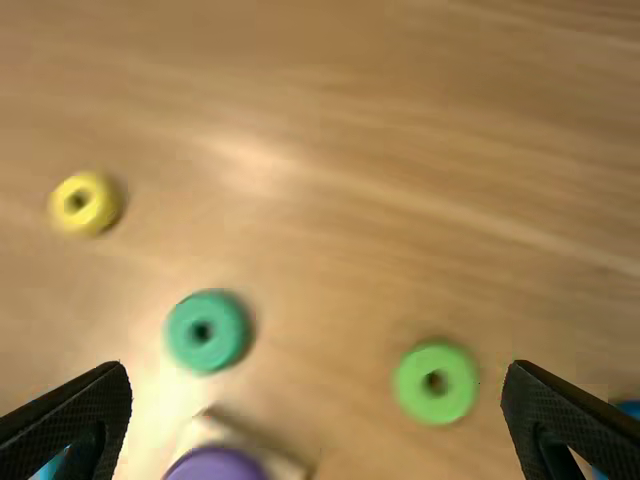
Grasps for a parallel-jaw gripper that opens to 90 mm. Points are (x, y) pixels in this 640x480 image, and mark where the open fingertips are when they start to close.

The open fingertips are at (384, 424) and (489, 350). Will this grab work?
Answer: Yes

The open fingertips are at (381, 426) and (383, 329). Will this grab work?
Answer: No

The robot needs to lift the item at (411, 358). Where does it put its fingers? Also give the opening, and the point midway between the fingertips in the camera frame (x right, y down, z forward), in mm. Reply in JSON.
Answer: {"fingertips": [[399, 421], [463, 337]], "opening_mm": 72, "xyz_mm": [81, 94, 266]}

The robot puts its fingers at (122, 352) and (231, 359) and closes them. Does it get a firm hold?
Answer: No

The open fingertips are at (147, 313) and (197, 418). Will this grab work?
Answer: No

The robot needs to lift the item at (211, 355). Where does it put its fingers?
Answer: [[206, 280], [215, 386]]

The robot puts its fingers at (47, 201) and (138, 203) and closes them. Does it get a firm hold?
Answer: Yes

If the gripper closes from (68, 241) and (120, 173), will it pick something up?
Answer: Yes

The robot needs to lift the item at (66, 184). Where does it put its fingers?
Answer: [[74, 245], [111, 168]]

